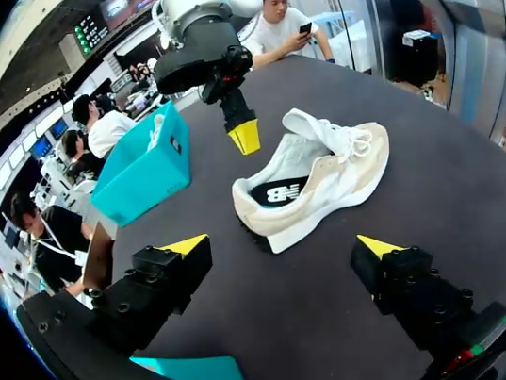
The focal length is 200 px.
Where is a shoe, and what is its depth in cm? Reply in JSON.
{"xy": [325, 168], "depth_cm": 24.1}
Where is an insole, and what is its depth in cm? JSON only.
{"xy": [277, 193], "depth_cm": 27.0}
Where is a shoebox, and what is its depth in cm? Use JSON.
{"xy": [138, 177], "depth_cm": 39.6}
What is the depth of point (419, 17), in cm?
133.9
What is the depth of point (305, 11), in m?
3.376
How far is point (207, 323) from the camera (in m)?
0.221
